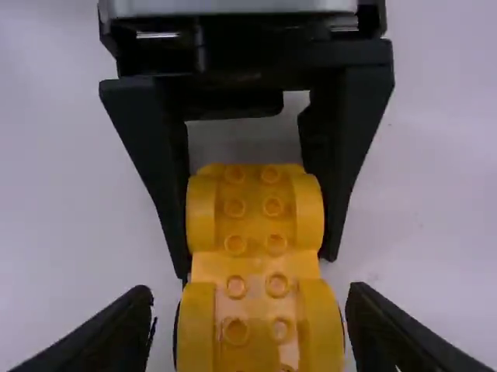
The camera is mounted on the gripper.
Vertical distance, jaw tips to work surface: 4.2 centimetres
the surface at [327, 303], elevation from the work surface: 3.0 centimetres
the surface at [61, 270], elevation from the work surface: 0.0 centimetres
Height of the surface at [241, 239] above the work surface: 2.5 centimetres
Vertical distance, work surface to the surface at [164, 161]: 5.1 centimetres
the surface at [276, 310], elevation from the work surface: 2.3 centimetres
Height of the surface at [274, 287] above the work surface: 2.3 centimetres
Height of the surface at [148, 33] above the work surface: 7.4 centimetres
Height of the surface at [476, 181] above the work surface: 0.0 centimetres
